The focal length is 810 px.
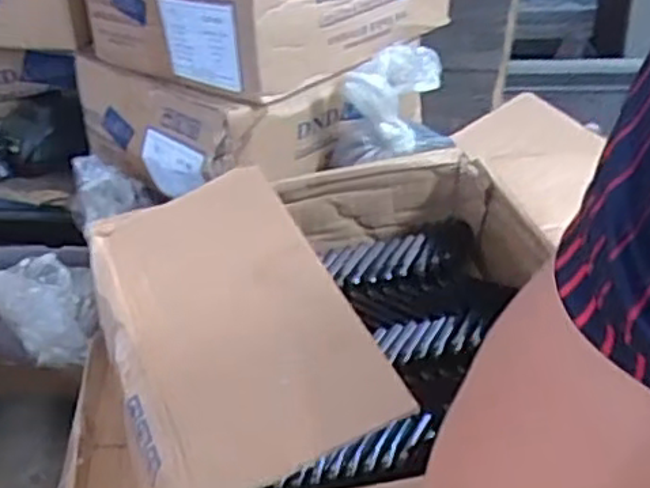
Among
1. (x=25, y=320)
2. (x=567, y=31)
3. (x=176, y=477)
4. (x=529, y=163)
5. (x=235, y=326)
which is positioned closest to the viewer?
(x=176, y=477)

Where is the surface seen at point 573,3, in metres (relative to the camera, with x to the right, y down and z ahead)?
(0.622, -0.608, 2.156)

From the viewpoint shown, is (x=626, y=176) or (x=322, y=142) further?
(x=322, y=142)

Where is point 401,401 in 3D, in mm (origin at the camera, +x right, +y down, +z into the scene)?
(44, 91, 471)

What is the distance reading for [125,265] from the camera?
58.0 centimetres

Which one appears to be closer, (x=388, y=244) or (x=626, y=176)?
(x=626, y=176)

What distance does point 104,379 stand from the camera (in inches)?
26.48

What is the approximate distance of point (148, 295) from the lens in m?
0.556

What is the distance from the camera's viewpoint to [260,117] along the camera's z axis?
784 mm

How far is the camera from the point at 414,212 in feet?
2.305

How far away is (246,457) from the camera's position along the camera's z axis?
0.462 m

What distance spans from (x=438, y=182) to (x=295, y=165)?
21.2 cm

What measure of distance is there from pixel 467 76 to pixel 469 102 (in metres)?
0.099

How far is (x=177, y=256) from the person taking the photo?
572 mm

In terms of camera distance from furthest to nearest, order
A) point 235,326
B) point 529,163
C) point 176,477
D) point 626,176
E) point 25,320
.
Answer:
1. point 25,320
2. point 529,163
3. point 235,326
4. point 176,477
5. point 626,176

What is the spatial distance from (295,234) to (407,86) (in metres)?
0.301

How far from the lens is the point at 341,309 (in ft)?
1.729

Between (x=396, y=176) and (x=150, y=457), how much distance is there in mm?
312

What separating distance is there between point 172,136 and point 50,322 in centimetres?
22.6

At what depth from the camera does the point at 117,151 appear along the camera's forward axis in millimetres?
896

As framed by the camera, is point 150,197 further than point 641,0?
No

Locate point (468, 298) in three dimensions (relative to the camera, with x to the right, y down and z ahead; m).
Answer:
(0.110, 0.043, 0.645)

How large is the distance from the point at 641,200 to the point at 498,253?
456 millimetres
